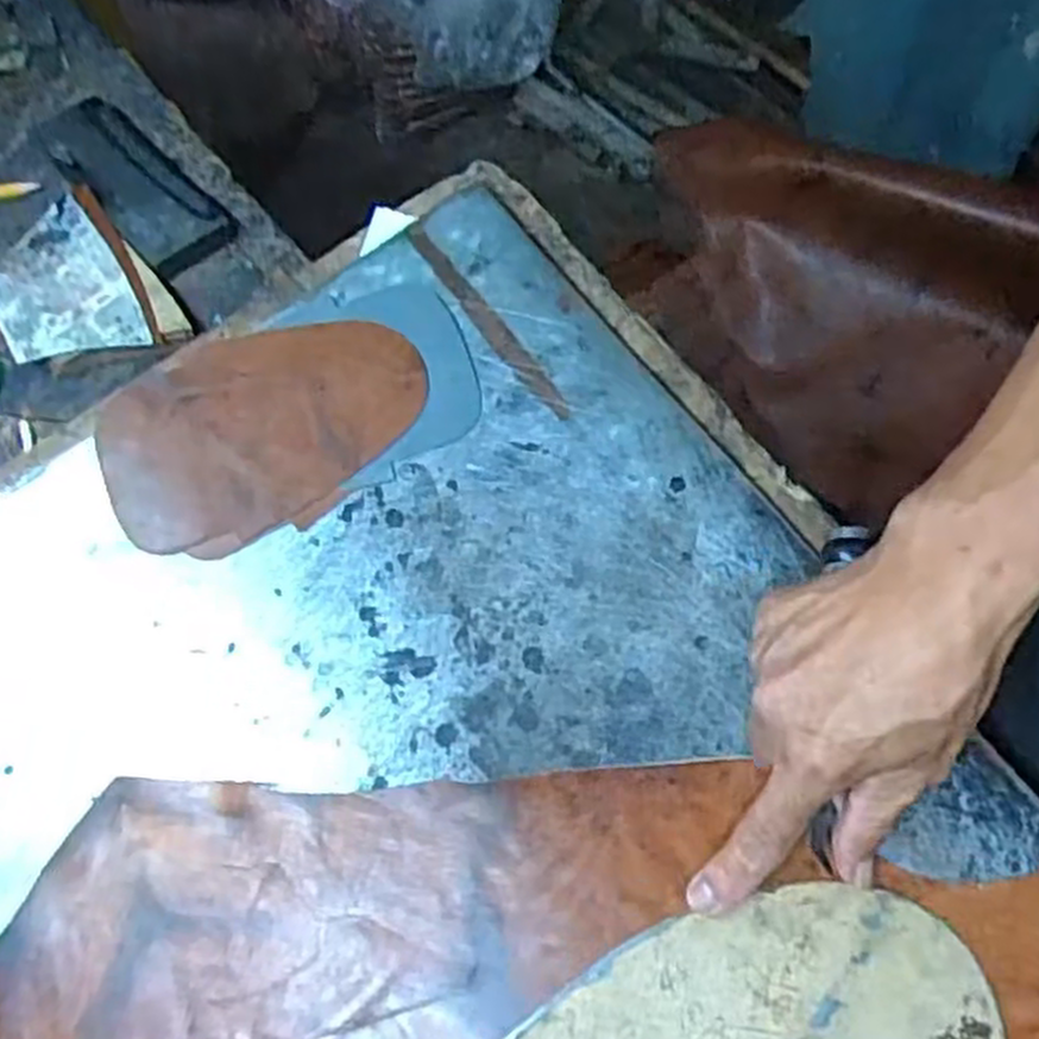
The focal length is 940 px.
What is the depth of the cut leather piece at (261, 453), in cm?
47.4
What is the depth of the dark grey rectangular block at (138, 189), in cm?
57.0
